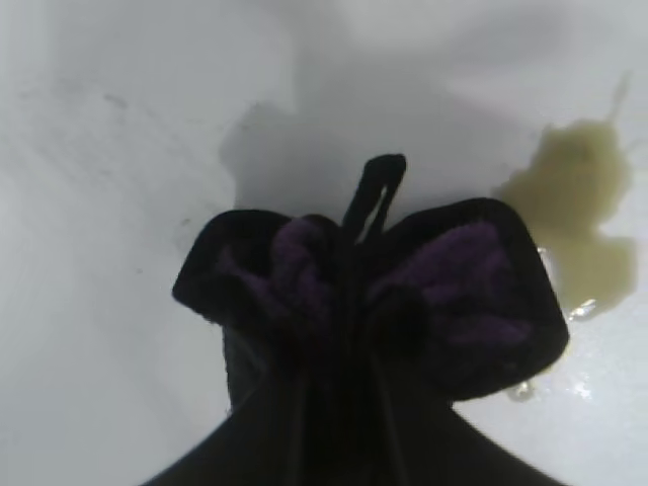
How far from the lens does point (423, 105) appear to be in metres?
0.139

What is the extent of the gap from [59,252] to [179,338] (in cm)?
4.6

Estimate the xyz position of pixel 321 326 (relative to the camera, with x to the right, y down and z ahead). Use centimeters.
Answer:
(-0.1, 2.1, 11.5)

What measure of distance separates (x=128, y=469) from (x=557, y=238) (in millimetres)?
154

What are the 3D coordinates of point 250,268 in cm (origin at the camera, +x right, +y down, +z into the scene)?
(-1.9, 0.9, 12.6)

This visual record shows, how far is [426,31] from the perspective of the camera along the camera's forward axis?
135mm

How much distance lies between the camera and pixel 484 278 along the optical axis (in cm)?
13.1

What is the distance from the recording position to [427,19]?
0.441 ft

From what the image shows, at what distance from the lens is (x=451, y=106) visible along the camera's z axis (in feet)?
0.452

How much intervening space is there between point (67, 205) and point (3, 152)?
0.081 ft

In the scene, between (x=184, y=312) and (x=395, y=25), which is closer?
(x=395, y=25)

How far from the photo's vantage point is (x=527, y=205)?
0.140m

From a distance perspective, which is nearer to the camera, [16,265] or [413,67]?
[413,67]

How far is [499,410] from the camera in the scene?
153mm

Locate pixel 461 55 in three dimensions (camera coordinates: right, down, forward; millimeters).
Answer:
(35, -46, 135)

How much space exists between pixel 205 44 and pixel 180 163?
3.4 centimetres

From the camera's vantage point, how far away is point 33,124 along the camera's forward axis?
156 millimetres

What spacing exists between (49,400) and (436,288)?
0.441ft

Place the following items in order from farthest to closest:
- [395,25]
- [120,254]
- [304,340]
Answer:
1. [120,254]
2. [395,25]
3. [304,340]

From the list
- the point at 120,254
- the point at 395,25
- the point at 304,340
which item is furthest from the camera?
the point at 120,254

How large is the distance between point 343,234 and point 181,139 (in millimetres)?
56

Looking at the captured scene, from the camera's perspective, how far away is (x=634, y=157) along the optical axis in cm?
13.4
